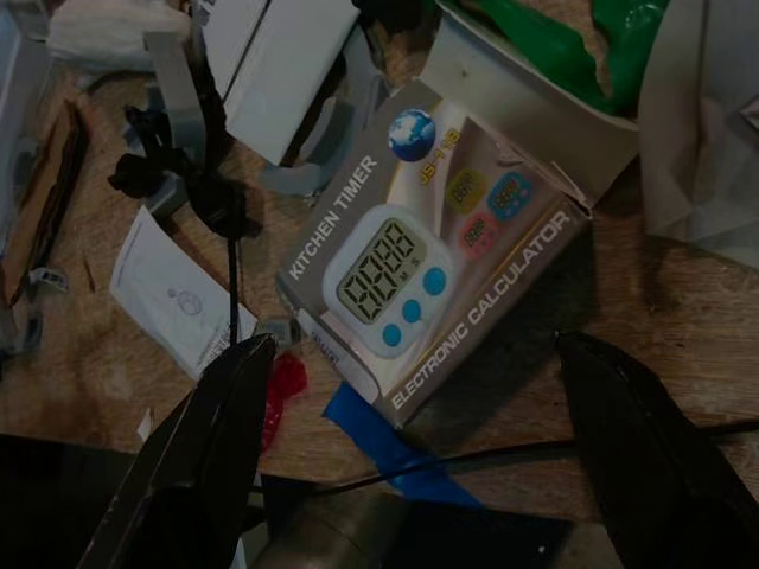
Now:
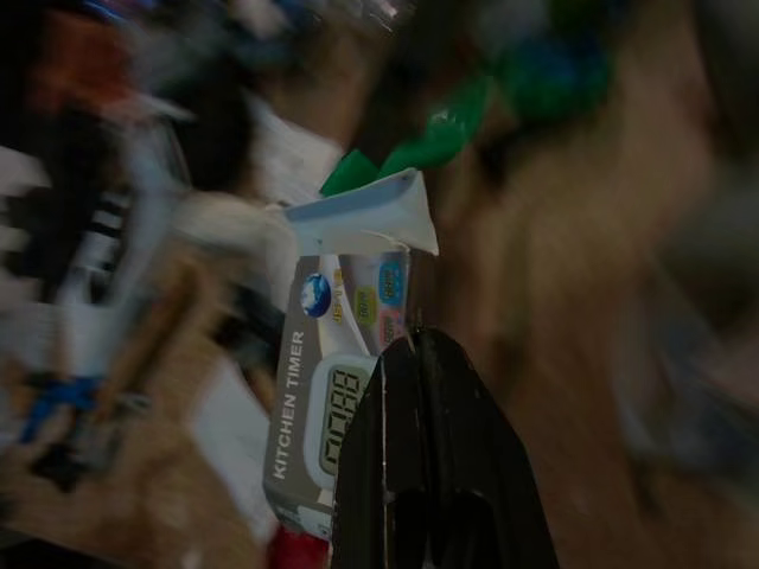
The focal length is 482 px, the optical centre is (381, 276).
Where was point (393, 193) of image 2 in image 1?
moved
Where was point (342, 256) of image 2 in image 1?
moved
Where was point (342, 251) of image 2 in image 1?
moved
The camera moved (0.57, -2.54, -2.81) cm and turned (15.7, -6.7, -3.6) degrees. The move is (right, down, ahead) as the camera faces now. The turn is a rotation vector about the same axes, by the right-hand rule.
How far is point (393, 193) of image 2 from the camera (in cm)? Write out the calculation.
Match in image 1: it moved, so can't triangulate
Estimated depth ≈ 13.2 cm
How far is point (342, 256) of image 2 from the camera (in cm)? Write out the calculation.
Match in image 1: it moved, so can't triangulate
Estimated depth ≈ 13.7 cm
